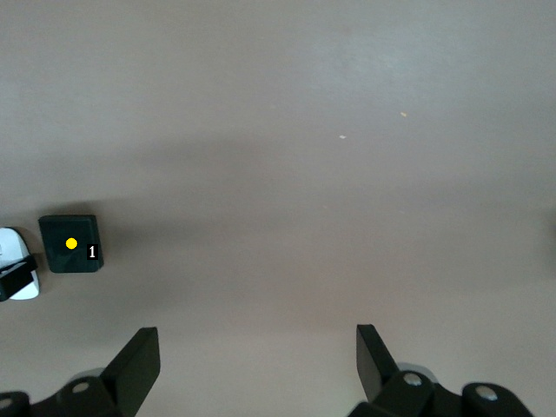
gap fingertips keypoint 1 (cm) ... 40.9
